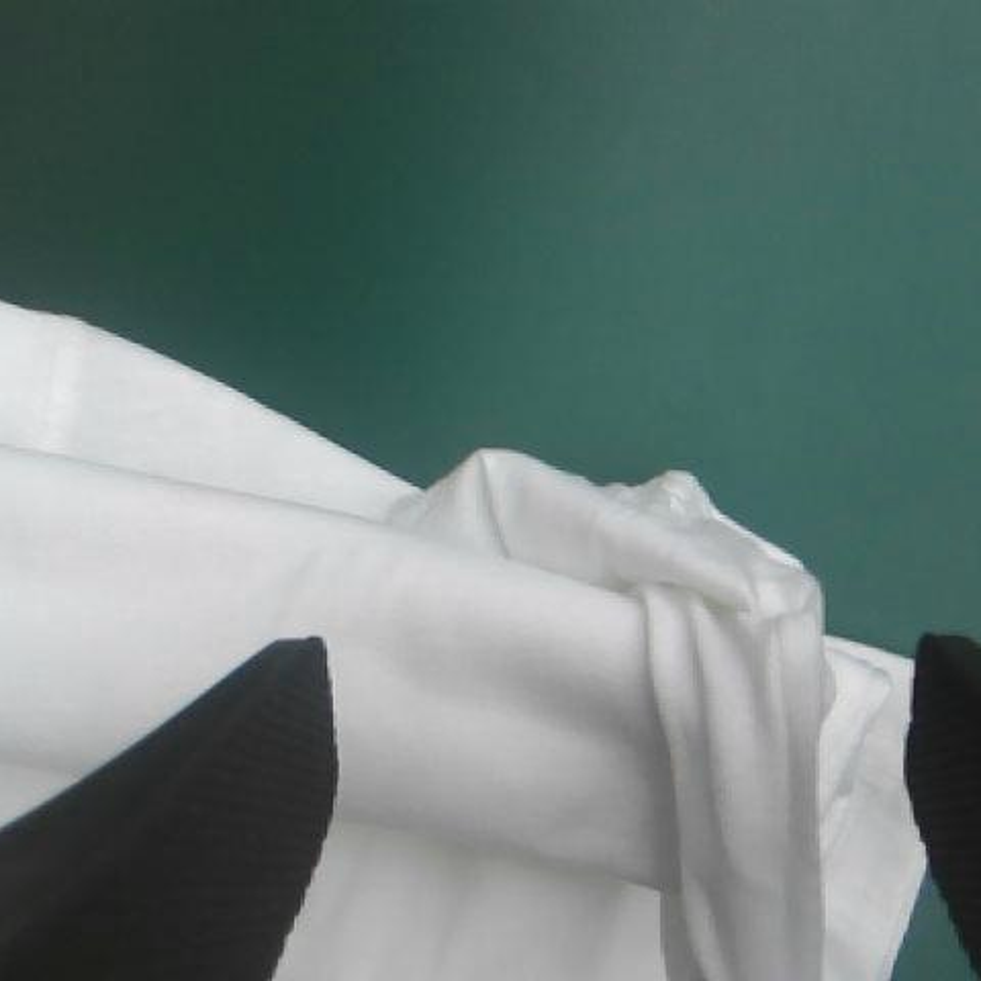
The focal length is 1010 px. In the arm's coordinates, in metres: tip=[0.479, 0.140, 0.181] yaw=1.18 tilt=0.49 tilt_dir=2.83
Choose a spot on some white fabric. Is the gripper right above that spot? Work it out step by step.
White fabric: at (601, 716)
Where the gripper would land: (621, 660)
Gap right in the picture ≈ -0.003 m
Gap up in the picture ≈ -0.010 m
Picture right, in the arm's axes = (cos(yaw), sin(yaw)) = (cos(1.18), sin(1.18)) = (0.381, 0.925)
Picture up, in the arm's axes = (-sin(yaw), cos(yaw)) = (-0.925, 0.381)
Move = gap right * picture right + gap up * picture up = -0.003 * (0.381, 0.925) + (-0.010) * (-0.925, 0.381) = (0.008, -0.007) m
Goal = tip + move = (0.479, 0.140) + (0.008, -0.007) = (0.487, 0.133) m
Distance to move = sqrt(0.008^2 + (-0.007)^2) = 0.011 m
Lined up (within 0.02 m)? 0.011 < 0.02, so yes
